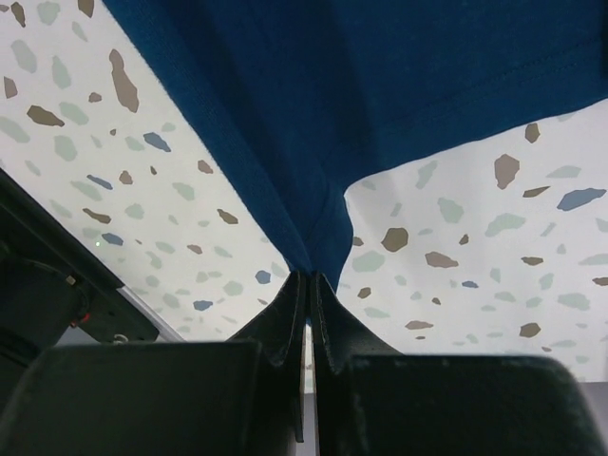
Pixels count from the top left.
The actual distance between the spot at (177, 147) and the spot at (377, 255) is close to 5.5 in.
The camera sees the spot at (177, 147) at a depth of 8.3 in.
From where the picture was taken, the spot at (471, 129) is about 6.9 in away.
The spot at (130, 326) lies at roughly 13.2 in from the camera.
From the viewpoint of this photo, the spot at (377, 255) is 9.7 in away.
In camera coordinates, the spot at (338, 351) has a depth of 2.8 in.
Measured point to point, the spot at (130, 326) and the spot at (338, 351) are 12.6 in apart.
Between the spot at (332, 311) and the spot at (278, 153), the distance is 2.5 in.
